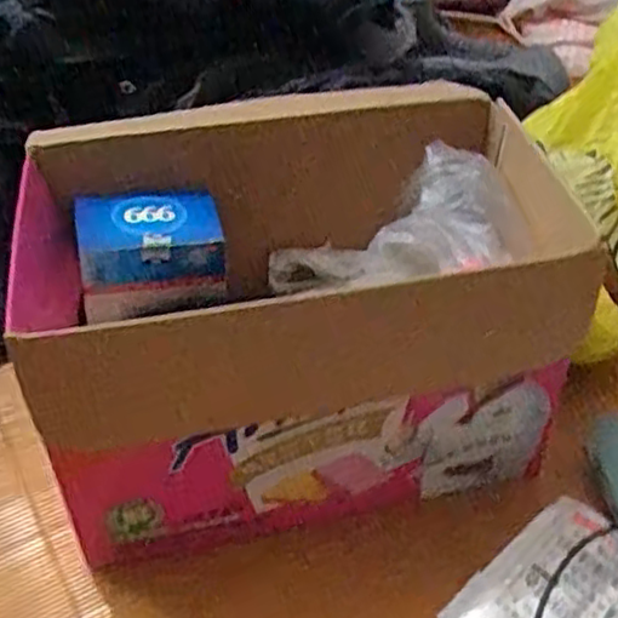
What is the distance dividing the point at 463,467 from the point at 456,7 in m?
0.662

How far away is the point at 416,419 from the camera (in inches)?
18.12

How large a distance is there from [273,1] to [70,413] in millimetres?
507

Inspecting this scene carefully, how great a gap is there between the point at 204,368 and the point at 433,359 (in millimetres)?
118

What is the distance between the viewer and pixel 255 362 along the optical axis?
1.293 ft

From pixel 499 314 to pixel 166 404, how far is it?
17.1 cm

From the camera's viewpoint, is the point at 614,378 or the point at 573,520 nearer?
the point at 573,520

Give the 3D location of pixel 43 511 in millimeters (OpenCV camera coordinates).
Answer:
(-167, 128, 520)

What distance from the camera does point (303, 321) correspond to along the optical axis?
0.381 metres

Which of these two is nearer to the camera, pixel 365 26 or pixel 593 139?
pixel 593 139

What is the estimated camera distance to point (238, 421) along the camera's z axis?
41.8cm

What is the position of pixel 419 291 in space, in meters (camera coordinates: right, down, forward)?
(0.052, -0.008, 0.386)

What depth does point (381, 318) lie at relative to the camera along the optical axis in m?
0.392

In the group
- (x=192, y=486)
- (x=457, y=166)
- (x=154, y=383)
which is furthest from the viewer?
(x=457, y=166)

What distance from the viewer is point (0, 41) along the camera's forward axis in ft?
2.402

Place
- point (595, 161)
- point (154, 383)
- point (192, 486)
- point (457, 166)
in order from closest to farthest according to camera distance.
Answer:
point (154, 383)
point (192, 486)
point (457, 166)
point (595, 161)

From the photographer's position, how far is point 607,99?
59.1 cm

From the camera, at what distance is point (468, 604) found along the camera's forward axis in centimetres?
43.9

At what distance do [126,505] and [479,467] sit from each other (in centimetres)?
21.2

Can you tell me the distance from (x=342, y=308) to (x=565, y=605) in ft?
0.687

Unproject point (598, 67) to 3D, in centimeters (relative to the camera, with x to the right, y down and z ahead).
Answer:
(21.8, -18.2, 61.2)

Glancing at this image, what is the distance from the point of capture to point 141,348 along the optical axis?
37.2 cm

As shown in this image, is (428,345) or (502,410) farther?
(502,410)
